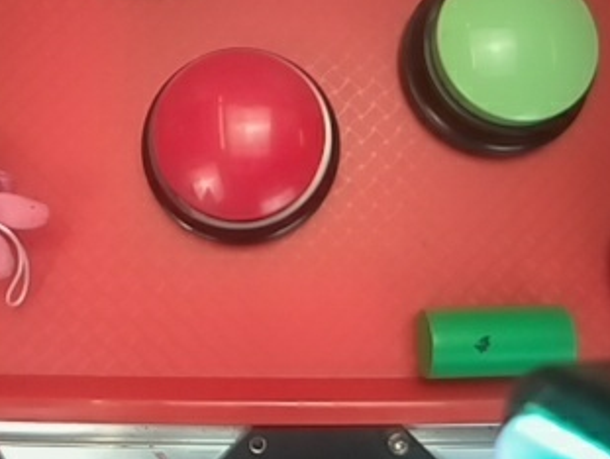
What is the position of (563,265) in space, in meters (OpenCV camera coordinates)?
(0.119, 0.017, 0.302)

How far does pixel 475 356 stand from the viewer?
0.891ft

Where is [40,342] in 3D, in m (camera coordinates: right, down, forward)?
(-0.117, 0.050, 0.280)

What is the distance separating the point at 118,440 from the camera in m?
0.282

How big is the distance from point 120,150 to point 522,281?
193mm

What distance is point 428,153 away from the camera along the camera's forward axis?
0.300 metres

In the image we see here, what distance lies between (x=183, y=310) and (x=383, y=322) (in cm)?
9.0

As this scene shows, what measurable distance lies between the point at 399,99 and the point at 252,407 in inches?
6.04

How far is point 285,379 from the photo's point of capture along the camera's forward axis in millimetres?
287

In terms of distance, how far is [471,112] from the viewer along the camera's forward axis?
27.7 cm

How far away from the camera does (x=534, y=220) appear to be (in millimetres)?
302

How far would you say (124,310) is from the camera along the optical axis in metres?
0.284

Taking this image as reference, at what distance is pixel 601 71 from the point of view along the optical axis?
1.020 ft

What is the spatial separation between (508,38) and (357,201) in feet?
0.306

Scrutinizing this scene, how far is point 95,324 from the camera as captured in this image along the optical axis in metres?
0.282

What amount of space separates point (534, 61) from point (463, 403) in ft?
0.482

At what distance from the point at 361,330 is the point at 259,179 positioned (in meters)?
0.084

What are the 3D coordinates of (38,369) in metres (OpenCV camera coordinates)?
(-0.118, 0.062, 0.279)
